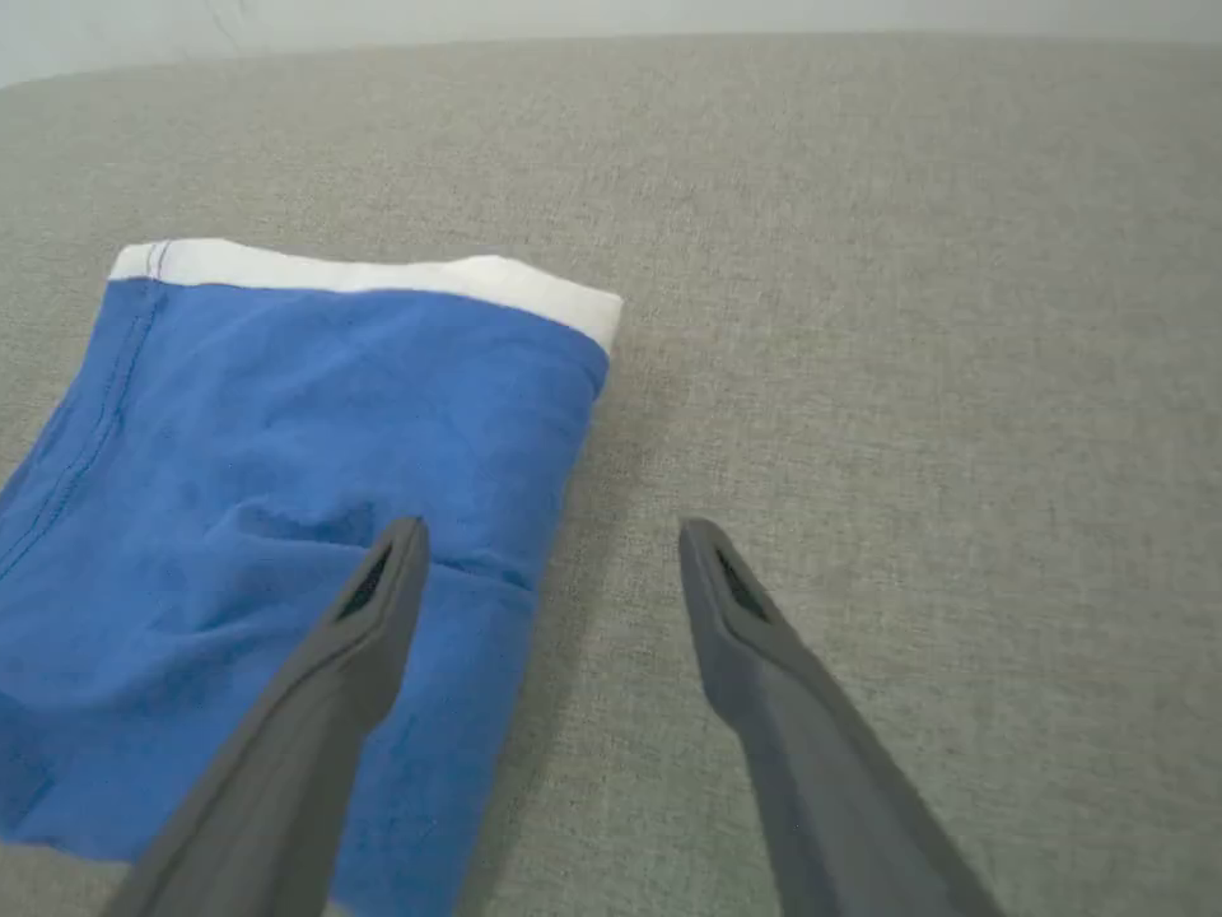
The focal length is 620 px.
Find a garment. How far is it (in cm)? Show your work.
Pixel: (312, 399)
Opposite edges: (100, 857), (270, 252)
Size in pixels = √((270 - 100)² + (857 - 252)²) = 628 px
Actual size ≈ 16.2 cm
Depth = focal length · actual size / size in pixels = 620 · 16.2 / 628 = 16.0 cm
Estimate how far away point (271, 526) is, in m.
0.141
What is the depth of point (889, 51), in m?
0.277
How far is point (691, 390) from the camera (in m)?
0.185
